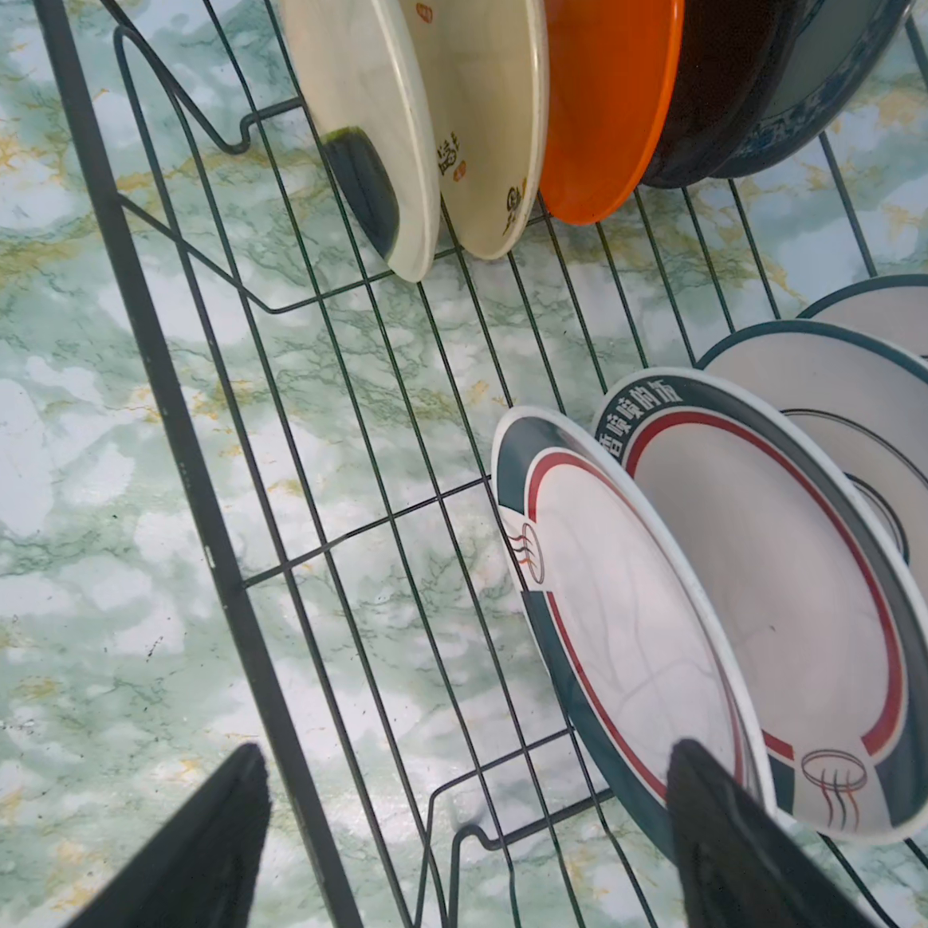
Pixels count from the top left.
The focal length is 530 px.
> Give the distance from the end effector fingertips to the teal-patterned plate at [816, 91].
I estimate 282 millimeters.
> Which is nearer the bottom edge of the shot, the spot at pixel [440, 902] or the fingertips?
The spot at pixel [440, 902] is nearer the bottom of the shot than the fingertips.
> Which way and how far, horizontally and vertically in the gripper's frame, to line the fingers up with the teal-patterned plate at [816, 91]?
You'd move 150 millimeters right and 121 millimeters up.
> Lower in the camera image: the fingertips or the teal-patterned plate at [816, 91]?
The fingertips are lower in the camera image.
